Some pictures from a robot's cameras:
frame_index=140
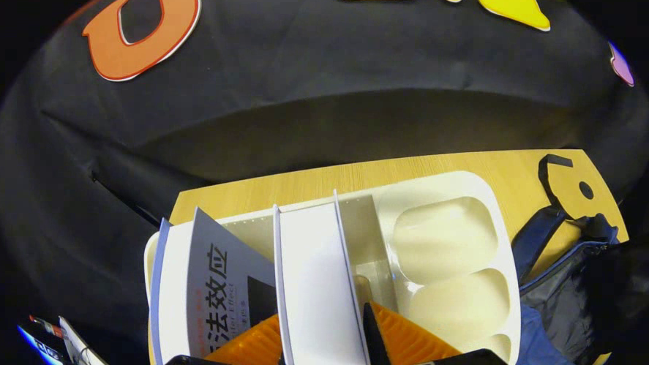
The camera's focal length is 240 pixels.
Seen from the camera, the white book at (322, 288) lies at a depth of 10 cm.
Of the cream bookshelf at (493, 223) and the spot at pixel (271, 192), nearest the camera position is the cream bookshelf at (493, 223).
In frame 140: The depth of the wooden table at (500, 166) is 38 cm.
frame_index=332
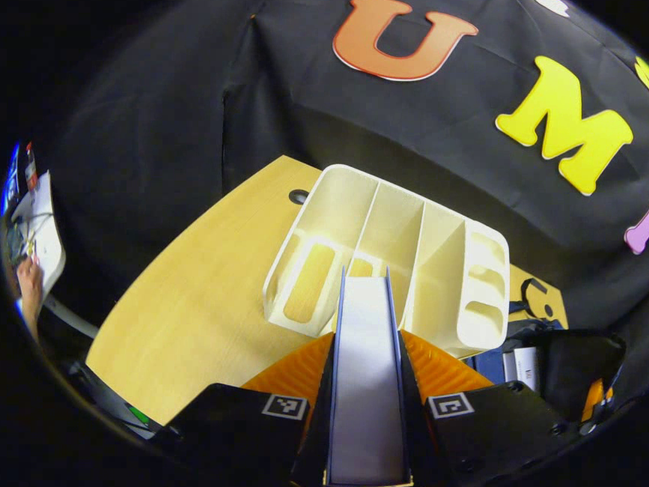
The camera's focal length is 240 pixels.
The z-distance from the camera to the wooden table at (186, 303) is 34 cm.
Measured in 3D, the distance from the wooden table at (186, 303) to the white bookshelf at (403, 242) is 40 cm.
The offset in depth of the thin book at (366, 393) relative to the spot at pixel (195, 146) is -48 cm.
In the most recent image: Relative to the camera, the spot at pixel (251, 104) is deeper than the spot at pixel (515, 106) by 25 cm.
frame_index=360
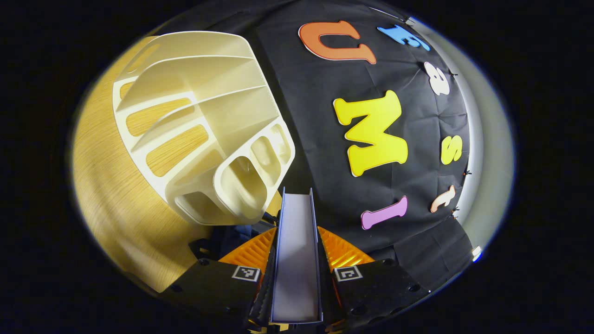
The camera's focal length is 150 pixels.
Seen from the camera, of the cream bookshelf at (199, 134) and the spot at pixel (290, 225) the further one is the cream bookshelf at (199, 134).
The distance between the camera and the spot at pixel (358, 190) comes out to 59 cm.
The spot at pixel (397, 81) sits 39 cm from the camera.
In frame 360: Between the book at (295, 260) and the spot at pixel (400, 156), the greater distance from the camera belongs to the spot at pixel (400, 156).
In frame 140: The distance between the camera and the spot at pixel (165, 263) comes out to 11 cm.
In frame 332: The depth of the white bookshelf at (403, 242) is 41 cm.
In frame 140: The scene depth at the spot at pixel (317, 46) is 27 cm.
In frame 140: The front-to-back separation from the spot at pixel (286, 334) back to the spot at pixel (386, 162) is 34 cm.
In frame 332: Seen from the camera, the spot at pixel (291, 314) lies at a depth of 36 cm.
